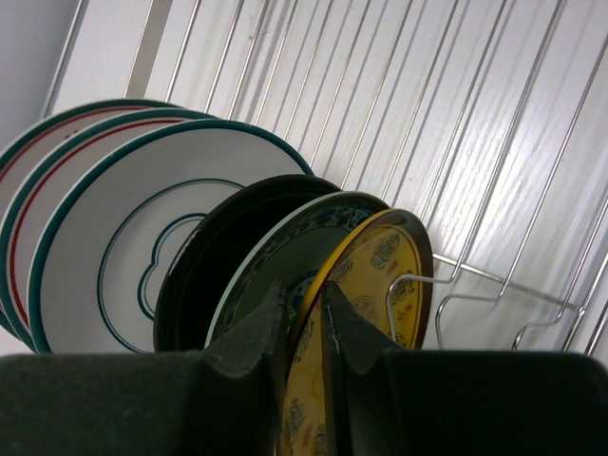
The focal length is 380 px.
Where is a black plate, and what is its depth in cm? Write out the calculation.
Pixel: (214, 251)
Opposite edges: (153, 340), (297, 175)
Size in the image = sqrt((297 - 153)^2 + (340 - 175)^2) = 219 px
True size ≈ 10.7 cm
Distance = focal length * true size / size in the image = 380 * 10.7 / 219 = 18.6 cm
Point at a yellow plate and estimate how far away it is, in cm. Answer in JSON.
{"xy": [387, 247], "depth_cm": 19.4}
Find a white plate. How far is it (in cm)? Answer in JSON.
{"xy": [110, 241], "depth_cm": 18.4}
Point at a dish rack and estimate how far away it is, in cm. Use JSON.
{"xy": [457, 109], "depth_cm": 25.7}
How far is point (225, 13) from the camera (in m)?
0.348
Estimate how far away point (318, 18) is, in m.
0.307
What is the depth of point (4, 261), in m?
0.177
